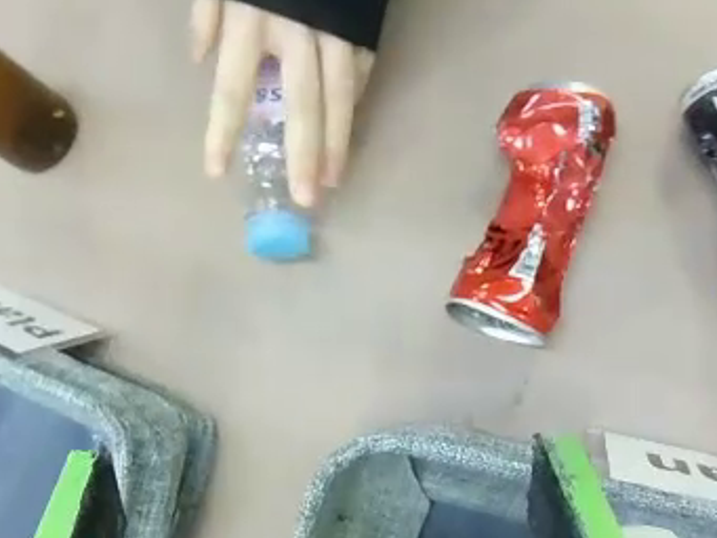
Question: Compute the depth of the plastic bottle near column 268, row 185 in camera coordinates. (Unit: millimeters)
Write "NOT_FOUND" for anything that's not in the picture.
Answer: The plastic bottle near column 268, row 185 is at a depth of 408 millimetres.

